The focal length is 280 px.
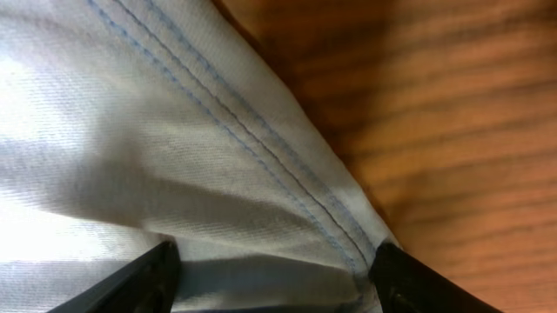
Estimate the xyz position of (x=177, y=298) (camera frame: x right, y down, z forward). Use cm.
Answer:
(-3.4, 4.9, 9.6)

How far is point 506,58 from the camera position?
0.207 ft

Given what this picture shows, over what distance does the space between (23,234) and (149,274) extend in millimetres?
41

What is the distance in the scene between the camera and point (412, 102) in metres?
0.068

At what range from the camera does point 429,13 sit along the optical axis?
2.30 inches

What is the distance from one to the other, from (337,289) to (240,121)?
0.065 m

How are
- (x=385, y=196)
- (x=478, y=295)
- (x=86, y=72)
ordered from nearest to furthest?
(x=86, y=72)
(x=385, y=196)
(x=478, y=295)

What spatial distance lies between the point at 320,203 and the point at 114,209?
55 mm

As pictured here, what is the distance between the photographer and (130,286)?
66 millimetres

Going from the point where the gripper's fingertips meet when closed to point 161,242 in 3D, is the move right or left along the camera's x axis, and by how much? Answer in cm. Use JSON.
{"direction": "left", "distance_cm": 3.4}

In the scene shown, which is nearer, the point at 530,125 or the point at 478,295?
the point at 530,125

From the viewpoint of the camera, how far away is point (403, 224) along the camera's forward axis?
0.088m

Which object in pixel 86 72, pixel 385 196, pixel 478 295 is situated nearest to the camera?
pixel 86 72

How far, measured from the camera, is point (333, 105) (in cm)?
6.8

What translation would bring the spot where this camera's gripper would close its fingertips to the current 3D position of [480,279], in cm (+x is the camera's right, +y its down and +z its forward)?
(7.4, 1.0, 0.7)

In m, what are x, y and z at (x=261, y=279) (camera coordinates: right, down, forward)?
(-0.005, 0.041, 0.092)

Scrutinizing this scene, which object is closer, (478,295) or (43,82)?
(43,82)

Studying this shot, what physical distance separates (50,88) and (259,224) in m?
0.059

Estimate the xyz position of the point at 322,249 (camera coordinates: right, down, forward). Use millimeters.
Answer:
(14, 28, 83)

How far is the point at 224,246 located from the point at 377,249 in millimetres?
47

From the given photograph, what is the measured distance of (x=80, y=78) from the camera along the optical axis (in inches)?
2.44

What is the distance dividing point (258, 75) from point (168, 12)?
2.2cm

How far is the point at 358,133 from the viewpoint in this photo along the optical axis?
0.236 ft

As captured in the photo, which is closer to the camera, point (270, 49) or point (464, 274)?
point (270, 49)

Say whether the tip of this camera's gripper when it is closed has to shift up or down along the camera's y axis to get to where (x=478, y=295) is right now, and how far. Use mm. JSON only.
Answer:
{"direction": "down", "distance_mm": 18}

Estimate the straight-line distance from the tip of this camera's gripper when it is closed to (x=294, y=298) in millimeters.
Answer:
15

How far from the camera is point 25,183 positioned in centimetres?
7.3
